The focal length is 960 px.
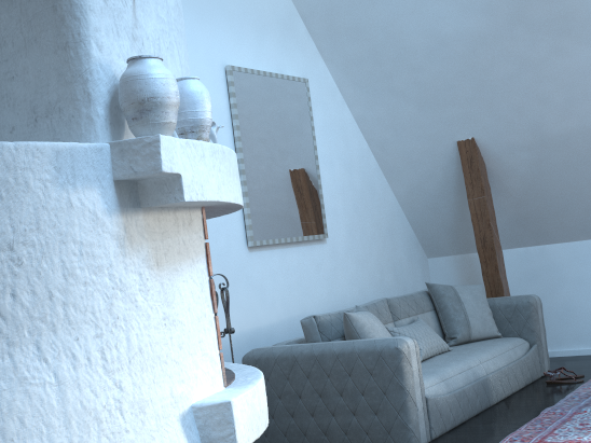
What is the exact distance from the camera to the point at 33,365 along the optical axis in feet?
9.68

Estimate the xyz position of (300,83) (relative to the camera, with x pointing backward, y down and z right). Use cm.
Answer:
(-699, -100, 4)

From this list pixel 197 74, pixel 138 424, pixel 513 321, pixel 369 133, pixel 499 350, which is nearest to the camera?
pixel 138 424

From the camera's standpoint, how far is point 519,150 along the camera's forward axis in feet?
24.0

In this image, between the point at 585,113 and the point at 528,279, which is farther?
the point at 528,279

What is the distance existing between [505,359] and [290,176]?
1.96 metres

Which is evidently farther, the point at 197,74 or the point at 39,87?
the point at 197,74

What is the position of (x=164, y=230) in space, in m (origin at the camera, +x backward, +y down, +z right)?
(-3.50, 0.03, -0.47)

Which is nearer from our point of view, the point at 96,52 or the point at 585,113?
the point at 96,52

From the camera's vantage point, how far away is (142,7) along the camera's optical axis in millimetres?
3628

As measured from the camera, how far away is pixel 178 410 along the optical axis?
3.40 meters

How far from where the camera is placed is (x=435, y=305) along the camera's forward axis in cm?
694

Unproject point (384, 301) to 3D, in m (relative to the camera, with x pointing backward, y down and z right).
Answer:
(-6.46, 0.54, 0.60)

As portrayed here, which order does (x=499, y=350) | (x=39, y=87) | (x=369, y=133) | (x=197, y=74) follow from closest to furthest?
(x=39, y=87), (x=197, y=74), (x=499, y=350), (x=369, y=133)

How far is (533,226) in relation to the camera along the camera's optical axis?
25.6 ft

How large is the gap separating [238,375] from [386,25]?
362 cm

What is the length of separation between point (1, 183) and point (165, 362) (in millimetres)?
847

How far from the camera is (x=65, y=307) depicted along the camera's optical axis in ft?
10.1

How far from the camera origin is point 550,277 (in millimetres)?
7895

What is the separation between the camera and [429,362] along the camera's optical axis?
605 cm

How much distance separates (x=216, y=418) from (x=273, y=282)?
3011mm

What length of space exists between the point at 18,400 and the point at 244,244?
11.2ft

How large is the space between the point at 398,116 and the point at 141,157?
4502 millimetres
